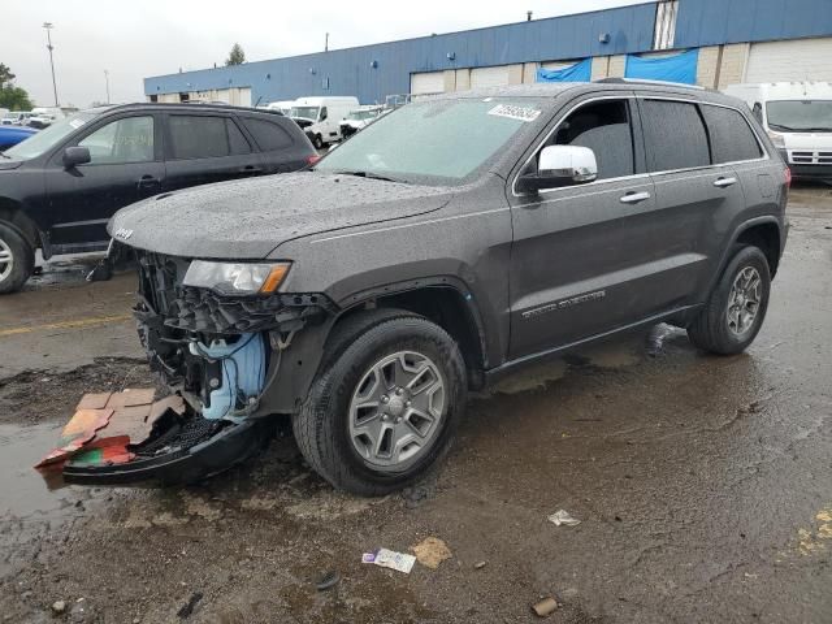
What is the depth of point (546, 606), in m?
2.418
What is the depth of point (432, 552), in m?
2.715
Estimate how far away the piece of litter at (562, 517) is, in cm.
295.3
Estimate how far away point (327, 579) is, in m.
2.533
